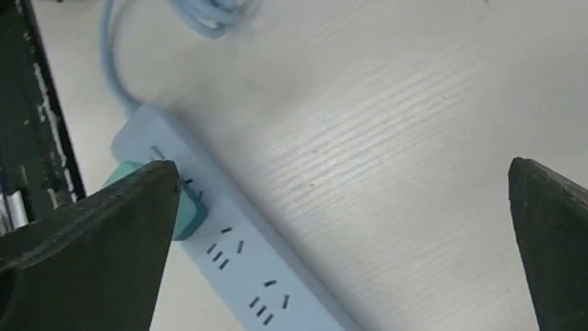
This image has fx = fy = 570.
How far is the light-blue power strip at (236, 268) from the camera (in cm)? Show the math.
Physical span ≈ 4.8 cm
Endpoints: (214, 288), (277, 233)
Apparent span = √((277 - 214)² + (288 - 233)²) = 84 px
Depth = focal length · physical span / apparent span = 570 · 4.8 / 84 = 32.6 cm
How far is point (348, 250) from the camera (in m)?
0.34
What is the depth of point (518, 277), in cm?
30.1
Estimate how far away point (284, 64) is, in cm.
38.0
